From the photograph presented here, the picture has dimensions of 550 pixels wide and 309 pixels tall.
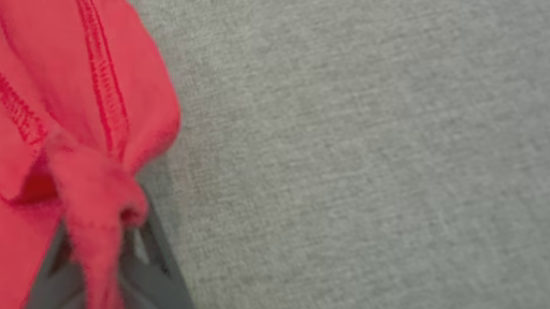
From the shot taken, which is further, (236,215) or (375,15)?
(375,15)

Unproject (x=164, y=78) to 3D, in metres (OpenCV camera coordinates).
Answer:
(-0.032, -0.023, 0.156)

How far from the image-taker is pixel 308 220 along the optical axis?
0.15 meters

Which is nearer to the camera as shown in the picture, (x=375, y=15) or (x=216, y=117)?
(x=216, y=117)

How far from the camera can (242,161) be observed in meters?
0.16

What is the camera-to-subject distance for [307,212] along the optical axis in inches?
5.94

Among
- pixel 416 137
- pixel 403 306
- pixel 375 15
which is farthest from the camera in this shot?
pixel 375 15

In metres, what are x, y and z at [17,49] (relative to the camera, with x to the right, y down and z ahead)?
(-0.085, -0.036, 0.164)

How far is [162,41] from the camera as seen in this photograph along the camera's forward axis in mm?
174

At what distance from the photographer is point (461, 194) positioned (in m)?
0.16

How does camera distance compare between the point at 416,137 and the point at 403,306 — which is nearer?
the point at 403,306

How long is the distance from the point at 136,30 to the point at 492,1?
113 millimetres

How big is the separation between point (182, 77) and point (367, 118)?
0.185 feet

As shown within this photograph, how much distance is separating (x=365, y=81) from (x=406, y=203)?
40 mm

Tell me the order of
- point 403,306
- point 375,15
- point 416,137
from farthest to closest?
1. point 375,15
2. point 416,137
3. point 403,306

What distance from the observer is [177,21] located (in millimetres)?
179

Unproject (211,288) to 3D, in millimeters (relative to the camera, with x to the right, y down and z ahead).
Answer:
(-16, 35, 138)

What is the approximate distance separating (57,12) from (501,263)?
151 mm

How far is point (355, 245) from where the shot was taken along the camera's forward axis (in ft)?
0.49

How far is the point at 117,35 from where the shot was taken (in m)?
0.17

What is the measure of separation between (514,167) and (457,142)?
0.01 metres

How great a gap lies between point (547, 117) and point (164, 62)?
11.0 centimetres

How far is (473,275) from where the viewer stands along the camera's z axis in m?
0.15
